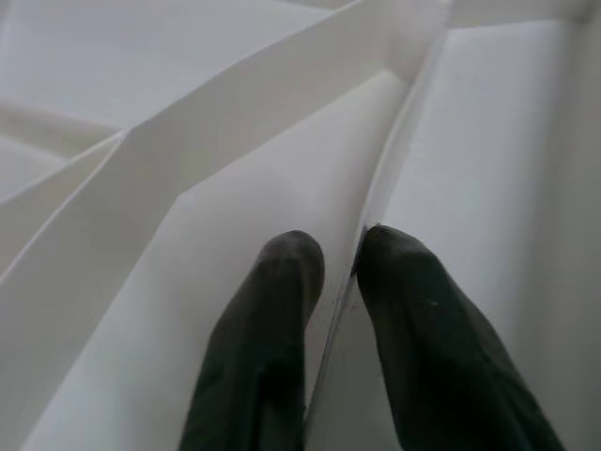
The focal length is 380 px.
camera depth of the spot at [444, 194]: 13.2 centimetres
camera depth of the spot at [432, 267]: 7.4 centimetres
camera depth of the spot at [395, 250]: 7.9 centimetres
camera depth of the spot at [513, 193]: 12.8 centimetres
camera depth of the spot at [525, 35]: 15.5 centimetres
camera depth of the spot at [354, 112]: 15.6 centimetres
